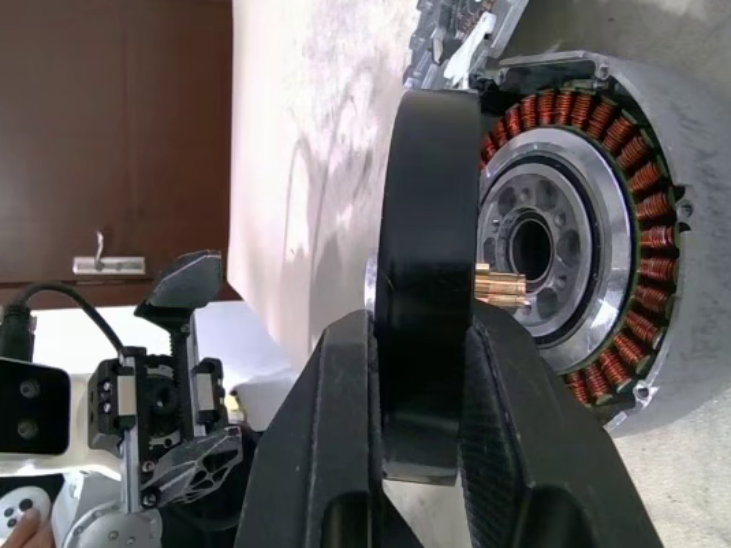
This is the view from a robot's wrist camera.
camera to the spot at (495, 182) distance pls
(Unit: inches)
About 5.9 in from the camera.
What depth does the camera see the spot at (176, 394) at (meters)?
Approximately 0.265 m.
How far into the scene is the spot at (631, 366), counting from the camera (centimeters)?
I'd estimate 10.8 cm.
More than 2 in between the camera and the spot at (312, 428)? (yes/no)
yes
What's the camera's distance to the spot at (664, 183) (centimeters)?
Its depth is about 10.3 cm.
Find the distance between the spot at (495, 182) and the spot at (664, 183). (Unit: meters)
Estimated: 0.053 m.
